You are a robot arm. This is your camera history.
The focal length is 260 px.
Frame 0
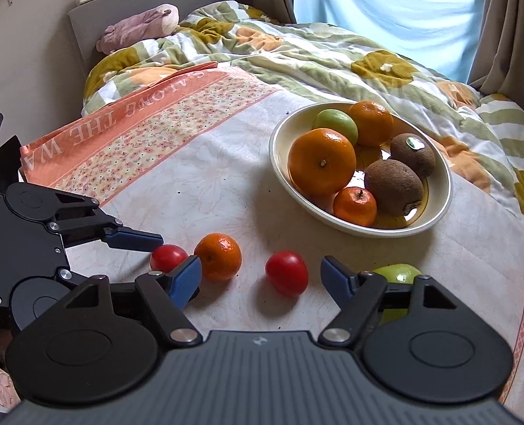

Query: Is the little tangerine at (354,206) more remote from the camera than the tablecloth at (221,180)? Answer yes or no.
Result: no
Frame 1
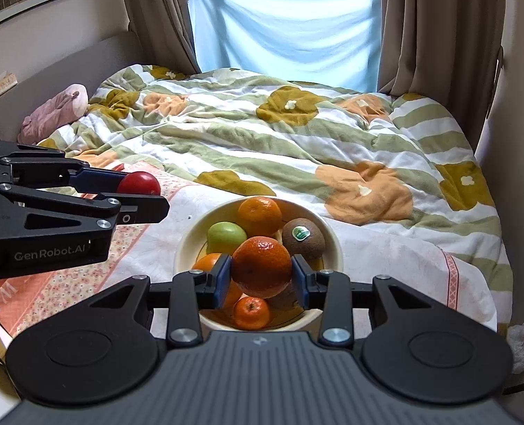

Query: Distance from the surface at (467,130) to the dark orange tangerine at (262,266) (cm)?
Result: around 140.0 cm
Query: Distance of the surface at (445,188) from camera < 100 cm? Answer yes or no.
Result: yes
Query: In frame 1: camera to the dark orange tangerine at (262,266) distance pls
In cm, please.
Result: around 13.0 cm
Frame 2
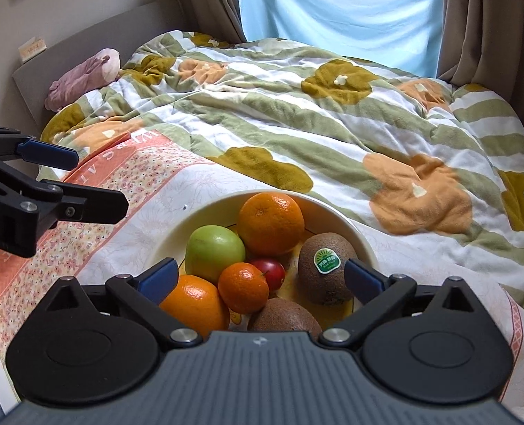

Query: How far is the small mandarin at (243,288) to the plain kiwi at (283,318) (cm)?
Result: around 3.4 cm
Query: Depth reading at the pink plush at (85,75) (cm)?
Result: around 82.2 cm
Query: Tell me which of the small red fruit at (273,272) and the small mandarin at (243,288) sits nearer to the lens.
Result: the small mandarin
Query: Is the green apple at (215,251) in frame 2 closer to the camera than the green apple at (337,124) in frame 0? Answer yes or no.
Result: yes
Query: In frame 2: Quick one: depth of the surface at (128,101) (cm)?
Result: around 86.8 cm
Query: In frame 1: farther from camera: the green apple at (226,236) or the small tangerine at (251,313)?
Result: the green apple
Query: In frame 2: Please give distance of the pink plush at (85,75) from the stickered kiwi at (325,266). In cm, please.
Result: around 121.4 cm
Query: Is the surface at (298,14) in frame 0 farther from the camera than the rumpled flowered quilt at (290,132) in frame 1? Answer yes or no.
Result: yes
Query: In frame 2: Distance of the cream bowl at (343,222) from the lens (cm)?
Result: around 21.9 cm
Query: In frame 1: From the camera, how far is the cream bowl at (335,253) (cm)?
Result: around 29.9 cm
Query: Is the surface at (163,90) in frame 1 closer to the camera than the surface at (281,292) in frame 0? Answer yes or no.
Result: no
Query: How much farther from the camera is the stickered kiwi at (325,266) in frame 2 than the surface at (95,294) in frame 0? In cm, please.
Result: 11.5 cm
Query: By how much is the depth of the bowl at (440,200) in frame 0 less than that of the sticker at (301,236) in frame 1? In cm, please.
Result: 8.9 cm
